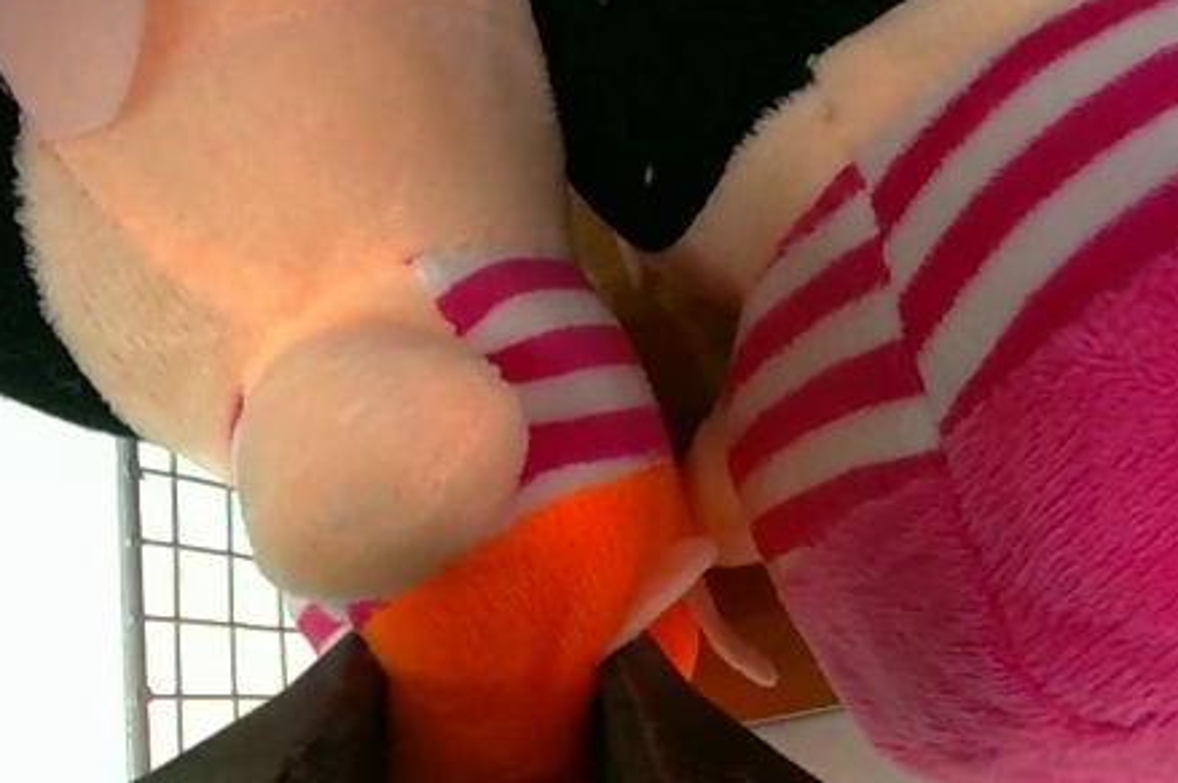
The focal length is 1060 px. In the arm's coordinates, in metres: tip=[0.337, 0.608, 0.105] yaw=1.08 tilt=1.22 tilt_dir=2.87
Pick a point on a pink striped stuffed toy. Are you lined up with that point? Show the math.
Pink striped stuffed toy: pixel (1047, 449)
Where the gripper would land if lowered vertically: (499, 627)
Offset right in the picture ≈ 0.075 m
Offset up in the picture ≈ 0.005 m
Picture right, in the arm's axes = (cos(yaw), sin(yaw)) = (cos(1.08), sin(1.08)) = (0.471, 0.882)
Picture up, in the arm's axes = (-sin(yaw), cos(yaw)) = (-0.882, 0.471)
Move = offset right × picture right + offset up × picture up = 0.075 × (0.471, 0.882) + 0.005 × (-0.882, 0.471) = (0.031, 0.069) m
Goal = tip + move = (0.337, 0.608) + (0.031, 0.069) = (0.368, 0.677) m
Length of the move = √(0.031² + 0.069²) = 0.076 m
Lined up (within 0.02 m)? 0.076 ≥ 0.02, so no
